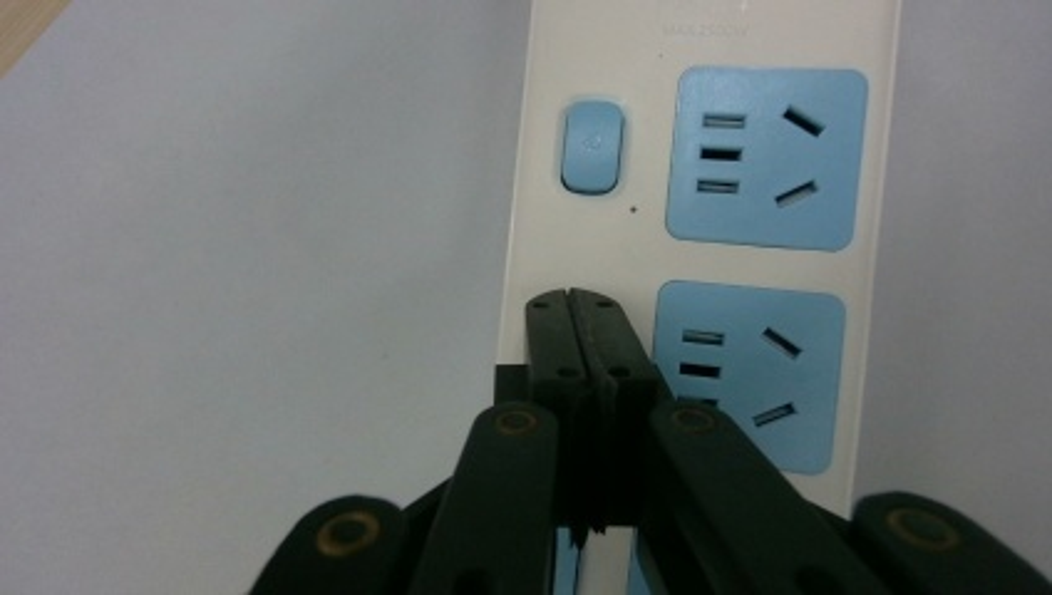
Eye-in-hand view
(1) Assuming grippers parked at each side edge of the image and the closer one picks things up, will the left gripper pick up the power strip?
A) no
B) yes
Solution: A)
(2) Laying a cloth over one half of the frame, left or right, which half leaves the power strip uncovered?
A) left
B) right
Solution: A)
